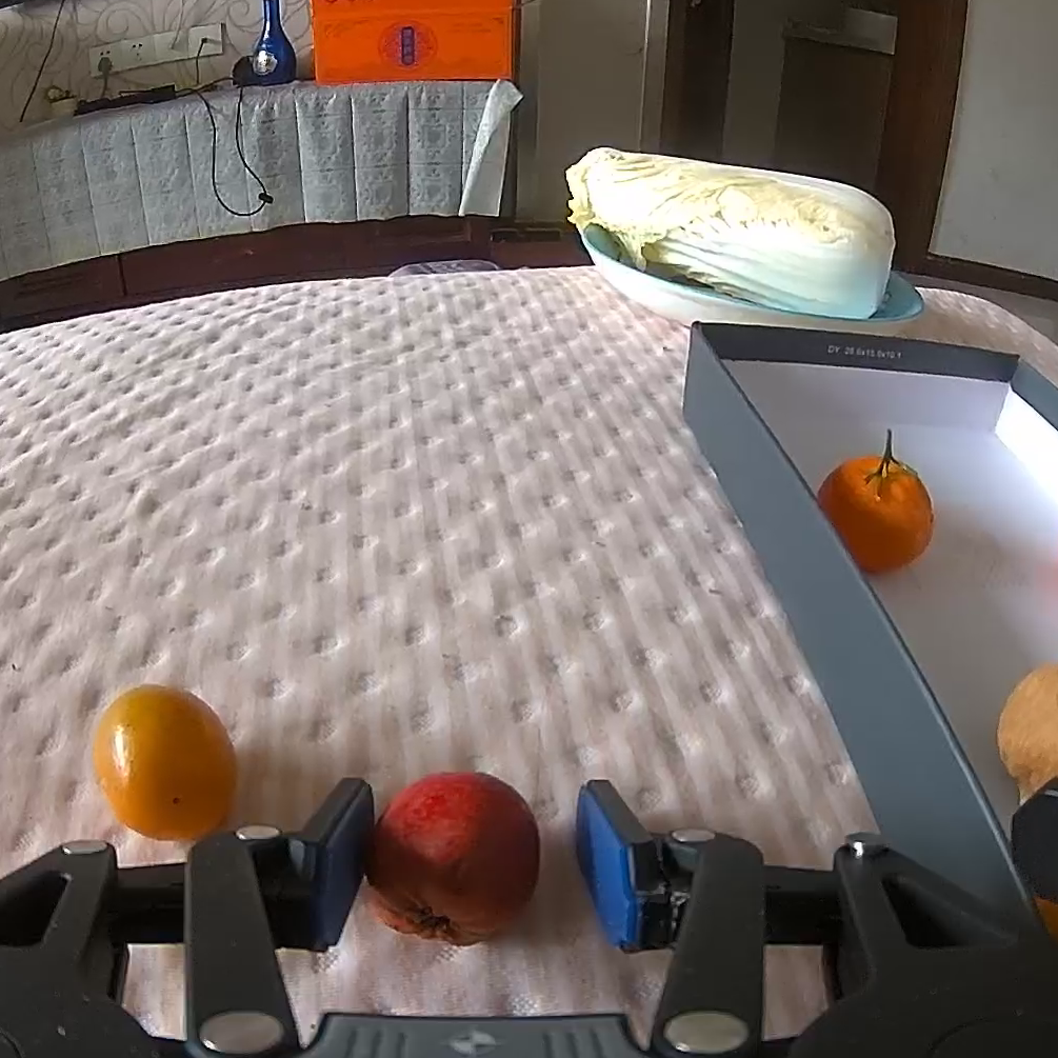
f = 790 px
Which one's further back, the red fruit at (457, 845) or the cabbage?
The cabbage

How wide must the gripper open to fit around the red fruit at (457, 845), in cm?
Roughly 3.1 centimetres

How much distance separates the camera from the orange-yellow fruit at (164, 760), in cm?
Roughly 15.6 centimetres

